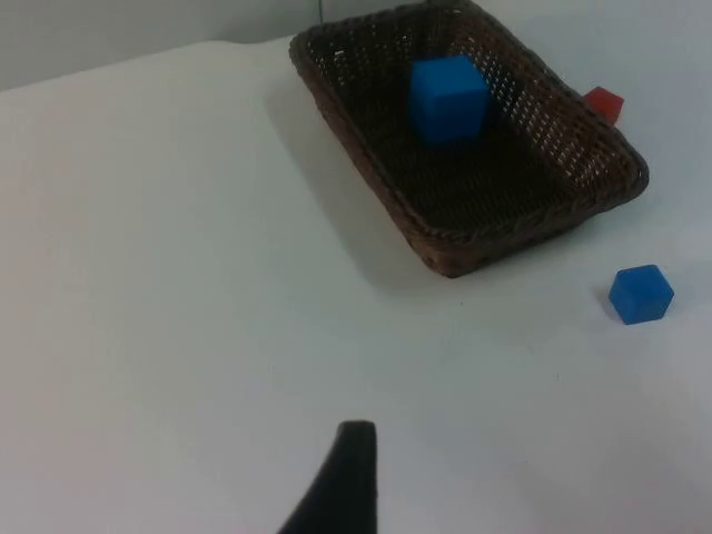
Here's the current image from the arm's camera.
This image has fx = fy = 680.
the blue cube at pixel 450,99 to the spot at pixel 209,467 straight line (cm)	34.2
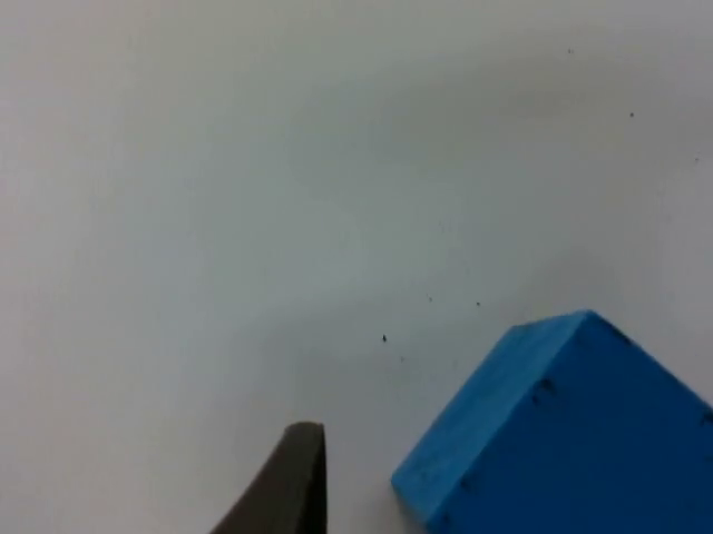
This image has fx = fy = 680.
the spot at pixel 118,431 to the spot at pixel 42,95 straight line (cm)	8.8
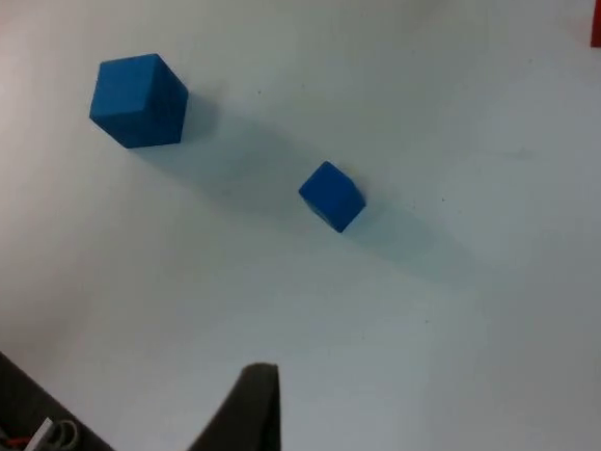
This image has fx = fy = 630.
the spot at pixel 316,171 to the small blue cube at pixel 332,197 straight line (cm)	2.3
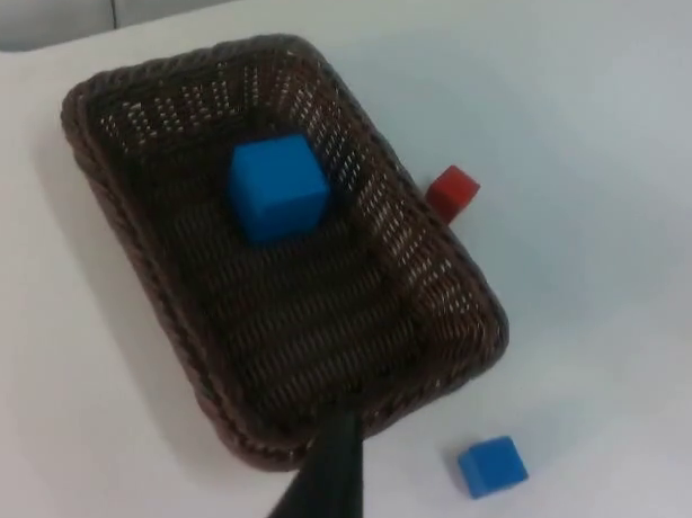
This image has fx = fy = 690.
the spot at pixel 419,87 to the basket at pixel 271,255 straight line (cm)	23.7
